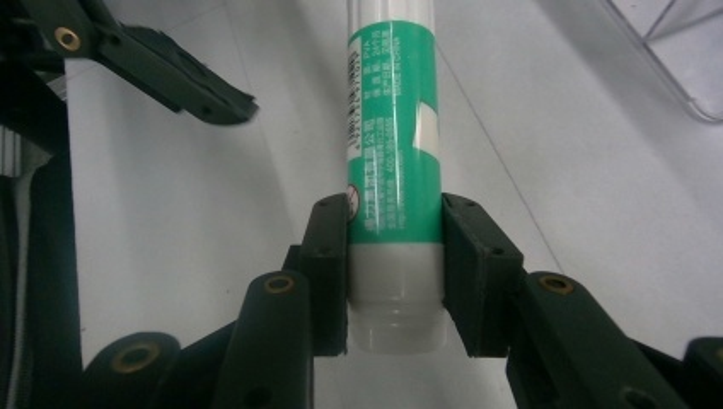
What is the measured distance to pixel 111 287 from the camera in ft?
0.554

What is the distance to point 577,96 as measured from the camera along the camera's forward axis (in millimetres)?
150

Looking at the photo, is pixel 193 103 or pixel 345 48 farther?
pixel 345 48

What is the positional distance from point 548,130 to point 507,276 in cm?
10.4

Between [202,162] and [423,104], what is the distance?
0.134m

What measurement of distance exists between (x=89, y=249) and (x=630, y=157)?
0.239 metres

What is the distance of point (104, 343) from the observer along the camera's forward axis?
161 millimetres

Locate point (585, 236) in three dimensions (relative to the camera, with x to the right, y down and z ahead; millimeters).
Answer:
(82, 12, 135)

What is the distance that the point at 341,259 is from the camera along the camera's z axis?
6.9cm

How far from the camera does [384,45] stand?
0.079 m

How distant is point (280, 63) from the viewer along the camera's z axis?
18.7cm

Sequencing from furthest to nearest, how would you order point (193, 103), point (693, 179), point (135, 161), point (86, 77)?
point (86, 77)
point (135, 161)
point (693, 179)
point (193, 103)

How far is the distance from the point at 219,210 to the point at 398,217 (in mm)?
118

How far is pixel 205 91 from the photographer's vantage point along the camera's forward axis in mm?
105

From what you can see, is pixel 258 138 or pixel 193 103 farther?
pixel 258 138

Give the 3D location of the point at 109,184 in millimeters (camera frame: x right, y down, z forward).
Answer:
(-127, -10, 186)

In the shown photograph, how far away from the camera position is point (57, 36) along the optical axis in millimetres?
95

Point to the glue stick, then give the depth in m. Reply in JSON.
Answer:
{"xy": [393, 145], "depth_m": 0.077}
